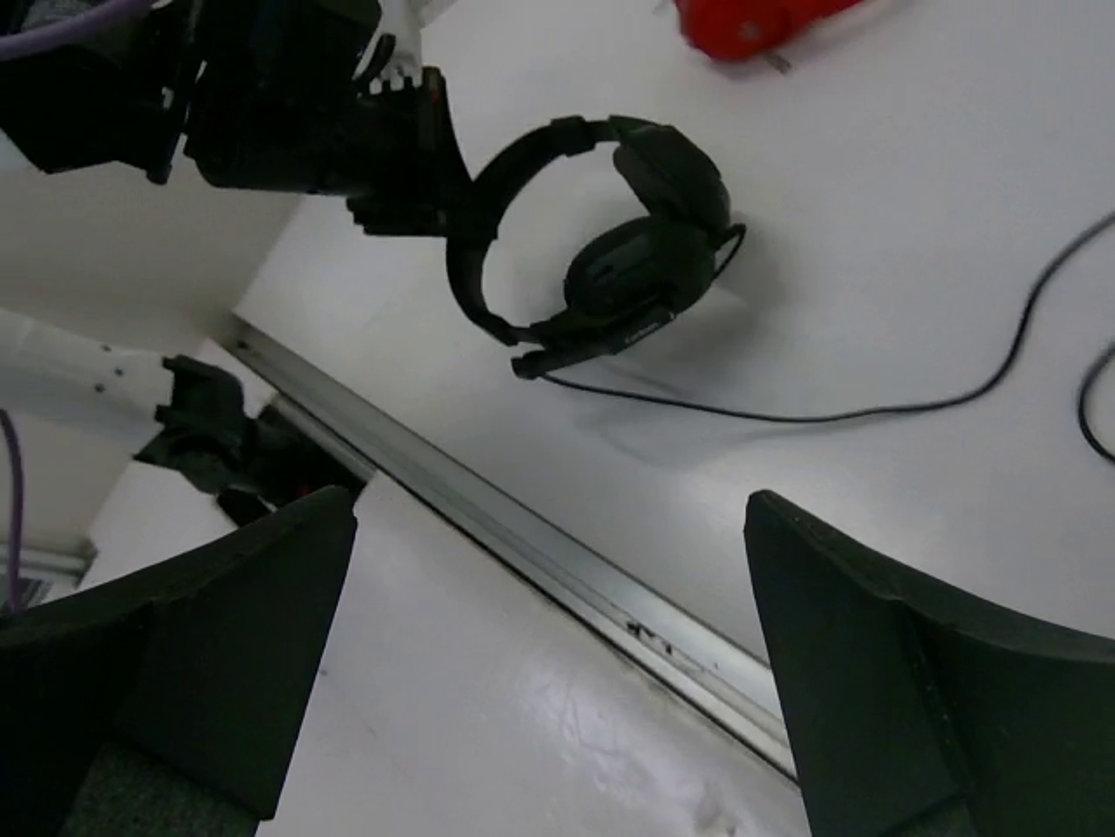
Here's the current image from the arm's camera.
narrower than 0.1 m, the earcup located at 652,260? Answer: Yep
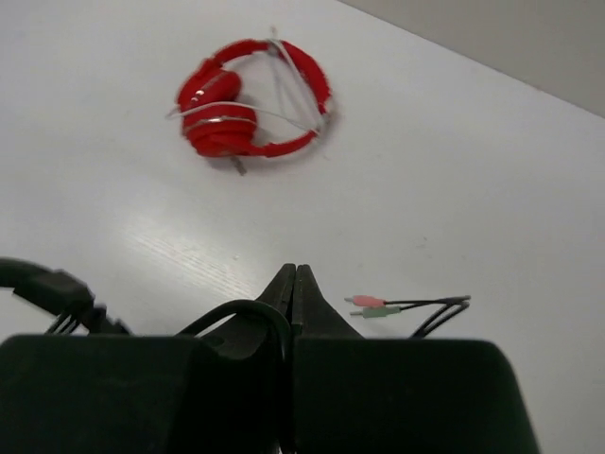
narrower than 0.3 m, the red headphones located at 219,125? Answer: Yep
